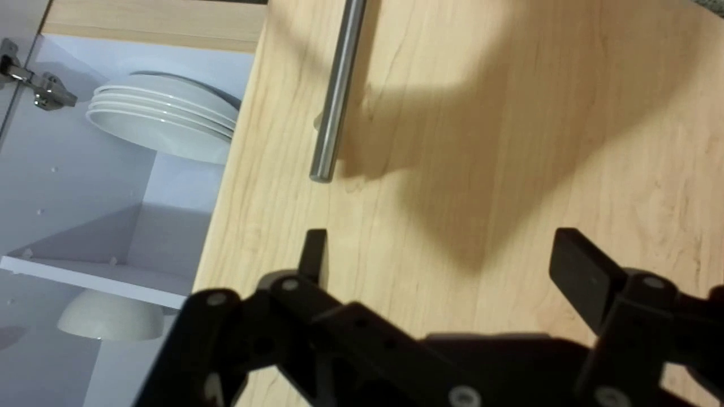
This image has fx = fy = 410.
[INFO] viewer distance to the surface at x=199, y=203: 0.76 meters.
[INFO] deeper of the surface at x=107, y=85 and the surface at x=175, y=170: The surface at x=175, y=170.
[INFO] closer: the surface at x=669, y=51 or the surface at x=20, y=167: The surface at x=669, y=51.
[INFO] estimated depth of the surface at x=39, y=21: 0.52 meters.
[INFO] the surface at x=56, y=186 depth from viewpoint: 0.58 meters.
